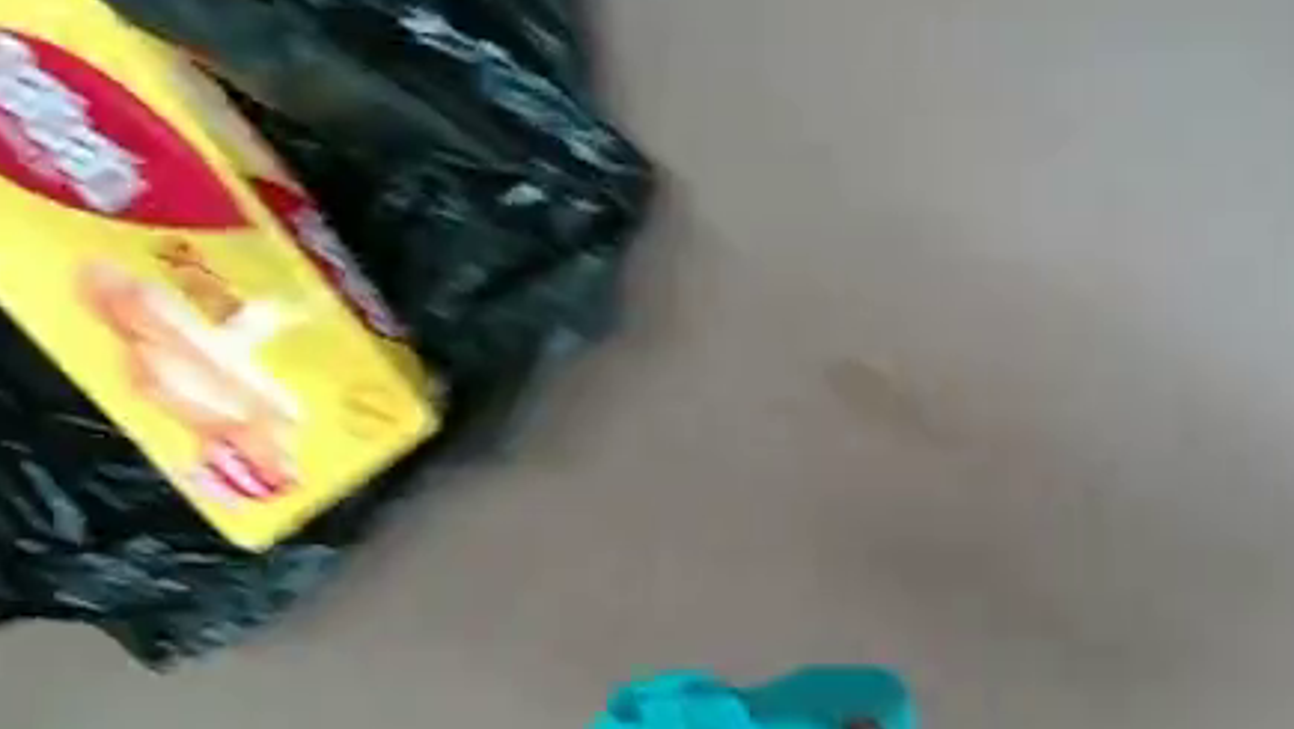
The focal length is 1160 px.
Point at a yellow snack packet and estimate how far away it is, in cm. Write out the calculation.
Pixel: (78, 168)
Edges: (35, 339), (252, 131)
Size in pixels = √((252 - 35)² + (339 - 131)²) = 301 px
Physical size ≈ 10.5 cm
Distance = focal length × physical size / size in pixels = 1160 × 10.5 / 301 = 40.5 cm
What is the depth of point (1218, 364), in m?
0.547
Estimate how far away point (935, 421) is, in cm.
54.8
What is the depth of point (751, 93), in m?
0.475
